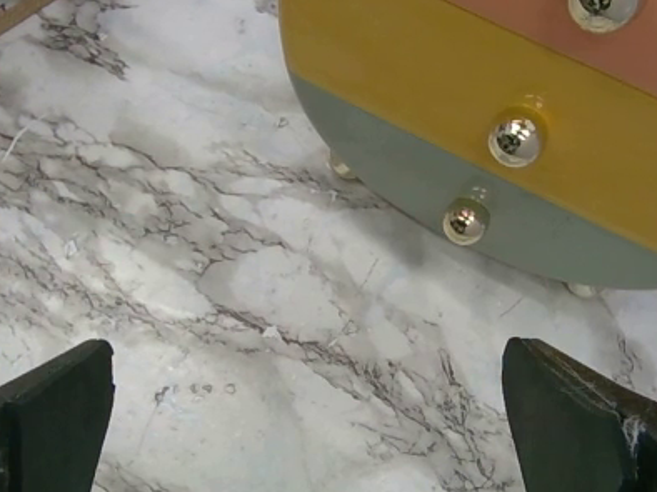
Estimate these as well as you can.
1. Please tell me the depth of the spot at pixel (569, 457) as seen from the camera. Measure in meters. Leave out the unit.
0.108
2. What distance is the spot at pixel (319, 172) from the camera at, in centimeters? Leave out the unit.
39.7
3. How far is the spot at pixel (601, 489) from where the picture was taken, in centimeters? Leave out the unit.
9.5
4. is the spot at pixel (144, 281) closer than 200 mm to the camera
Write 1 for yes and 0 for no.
0
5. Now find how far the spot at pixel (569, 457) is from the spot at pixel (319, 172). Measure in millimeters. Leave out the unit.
304
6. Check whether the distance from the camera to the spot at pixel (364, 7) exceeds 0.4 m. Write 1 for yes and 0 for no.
0
